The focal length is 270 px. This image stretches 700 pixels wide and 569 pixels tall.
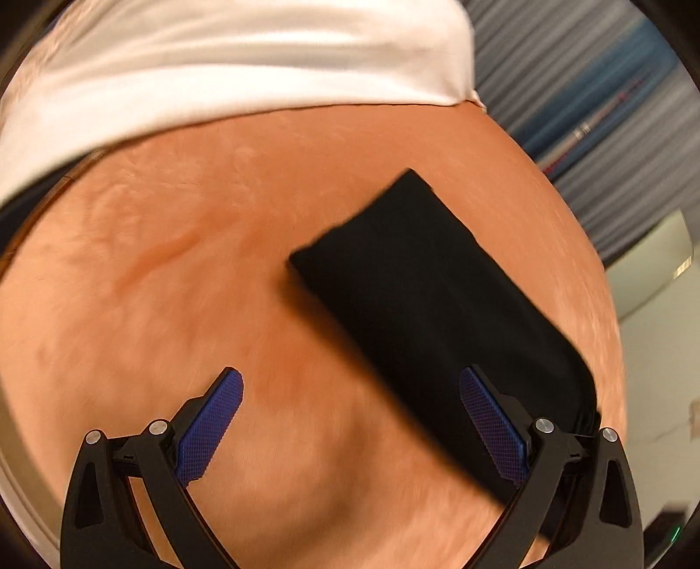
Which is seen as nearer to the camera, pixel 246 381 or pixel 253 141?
pixel 246 381

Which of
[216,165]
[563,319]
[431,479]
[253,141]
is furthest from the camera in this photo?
[563,319]

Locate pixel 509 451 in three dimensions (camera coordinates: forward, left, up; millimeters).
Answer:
(62, -48, -47)

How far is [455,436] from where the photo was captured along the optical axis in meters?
0.15

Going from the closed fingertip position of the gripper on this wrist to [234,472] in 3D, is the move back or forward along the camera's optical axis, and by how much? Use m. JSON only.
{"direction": "back", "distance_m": 0.032}

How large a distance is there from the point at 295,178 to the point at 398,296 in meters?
0.13

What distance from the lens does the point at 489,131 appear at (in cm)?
81.7

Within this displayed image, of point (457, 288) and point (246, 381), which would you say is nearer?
point (246, 381)

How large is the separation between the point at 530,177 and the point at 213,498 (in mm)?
1167

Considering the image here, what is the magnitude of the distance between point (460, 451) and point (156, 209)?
0.26 meters

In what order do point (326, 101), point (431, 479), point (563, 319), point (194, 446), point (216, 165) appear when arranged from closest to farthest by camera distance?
1. point (194, 446)
2. point (431, 479)
3. point (216, 165)
4. point (326, 101)
5. point (563, 319)

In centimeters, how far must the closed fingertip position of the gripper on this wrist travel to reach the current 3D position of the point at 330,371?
2.1

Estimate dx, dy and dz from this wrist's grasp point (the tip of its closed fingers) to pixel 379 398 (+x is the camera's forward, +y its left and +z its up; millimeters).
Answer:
(22, -17, -26)

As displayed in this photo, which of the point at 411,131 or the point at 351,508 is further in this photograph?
the point at 411,131

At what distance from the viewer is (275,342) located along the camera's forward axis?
5.47 inches

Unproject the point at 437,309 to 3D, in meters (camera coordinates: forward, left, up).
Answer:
(0.186, -0.061, -0.010)

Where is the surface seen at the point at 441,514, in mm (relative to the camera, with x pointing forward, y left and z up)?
(130, -60, -147)

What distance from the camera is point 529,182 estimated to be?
721mm

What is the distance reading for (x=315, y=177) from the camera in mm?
215

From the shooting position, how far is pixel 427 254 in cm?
20.6

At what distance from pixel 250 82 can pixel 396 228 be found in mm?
244

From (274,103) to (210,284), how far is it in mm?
227

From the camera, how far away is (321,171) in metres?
0.22

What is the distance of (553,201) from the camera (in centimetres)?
85.9

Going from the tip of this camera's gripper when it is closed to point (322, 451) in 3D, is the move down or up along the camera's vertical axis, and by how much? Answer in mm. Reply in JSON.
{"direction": "down", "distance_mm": 46}

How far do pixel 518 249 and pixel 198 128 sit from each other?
0.45 metres

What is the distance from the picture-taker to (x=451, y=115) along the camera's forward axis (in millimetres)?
612
